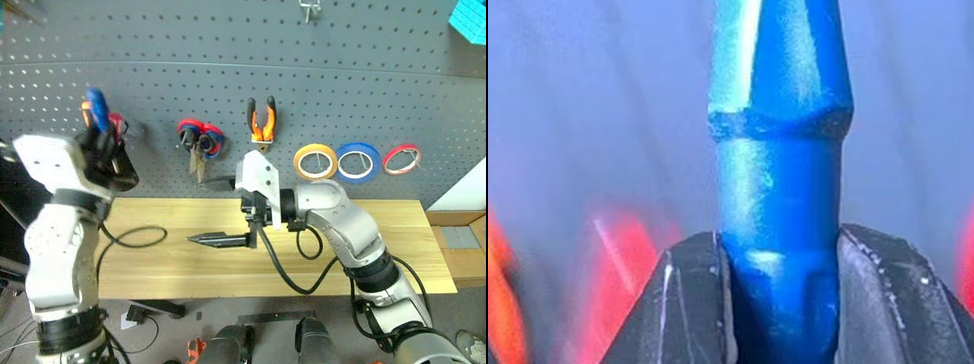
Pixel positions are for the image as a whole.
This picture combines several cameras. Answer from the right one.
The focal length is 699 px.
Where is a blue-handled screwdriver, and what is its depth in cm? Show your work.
Location: (775, 139)
Edge pixels: (721, 220), (837, 220)
Size in the image = 837 − 721 = 116 px
True size ≈ 1.6 cm
Distance = focal length × true size / size in the image = 699 × 1.6 / 116 = 9.6 cm
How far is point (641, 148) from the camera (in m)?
0.24
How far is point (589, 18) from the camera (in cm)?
23.4
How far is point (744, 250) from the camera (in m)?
0.10
